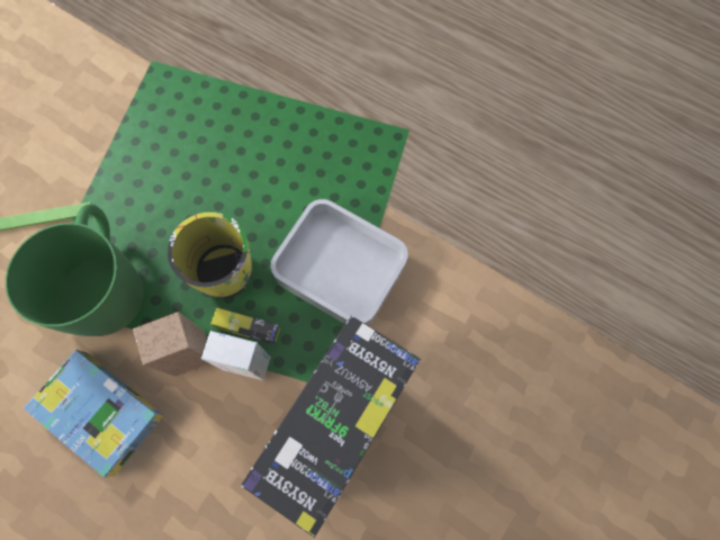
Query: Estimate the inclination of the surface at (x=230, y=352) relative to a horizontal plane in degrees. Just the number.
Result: 0
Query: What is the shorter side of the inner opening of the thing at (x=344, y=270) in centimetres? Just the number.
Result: 9
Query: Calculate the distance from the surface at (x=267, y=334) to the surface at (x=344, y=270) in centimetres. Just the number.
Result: 10
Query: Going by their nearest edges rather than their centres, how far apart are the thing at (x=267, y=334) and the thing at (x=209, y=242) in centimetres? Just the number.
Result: 1
